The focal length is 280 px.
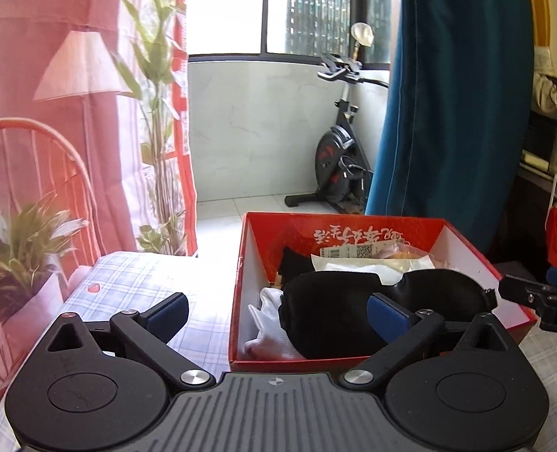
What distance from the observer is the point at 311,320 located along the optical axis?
0.20 meters

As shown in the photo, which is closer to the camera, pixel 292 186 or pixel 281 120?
pixel 281 120

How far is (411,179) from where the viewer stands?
0.43 meters

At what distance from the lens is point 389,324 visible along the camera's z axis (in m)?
0.11

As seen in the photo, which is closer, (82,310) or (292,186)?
(82,310)

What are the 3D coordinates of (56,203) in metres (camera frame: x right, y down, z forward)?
(-0.350, -0.036, 0.334)

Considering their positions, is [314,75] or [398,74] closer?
[398,74]

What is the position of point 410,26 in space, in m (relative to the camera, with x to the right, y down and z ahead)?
(0.204, -0.307, 0.309)

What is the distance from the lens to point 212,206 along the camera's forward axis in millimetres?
1904

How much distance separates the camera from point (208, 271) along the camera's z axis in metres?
0.46

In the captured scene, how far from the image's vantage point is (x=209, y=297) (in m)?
0.40

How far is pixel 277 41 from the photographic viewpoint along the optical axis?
171.6cm

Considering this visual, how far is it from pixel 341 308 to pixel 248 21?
204.7 centimetres

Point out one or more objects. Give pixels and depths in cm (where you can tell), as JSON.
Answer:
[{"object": "exercise bike", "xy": [338, 157]}, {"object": "white cloth", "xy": [266, 324], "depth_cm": 18.7}, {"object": "black eye mask", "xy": [329, 313], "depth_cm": 20.4}, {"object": "red cardboard box", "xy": [241, 277], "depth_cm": 24.8}, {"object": "potted plant", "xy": [22, 261]}]

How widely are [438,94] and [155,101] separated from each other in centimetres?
64.0

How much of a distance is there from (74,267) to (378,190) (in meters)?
0.58

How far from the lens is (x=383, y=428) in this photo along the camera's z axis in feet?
0.14

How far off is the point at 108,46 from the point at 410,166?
1.974 ft
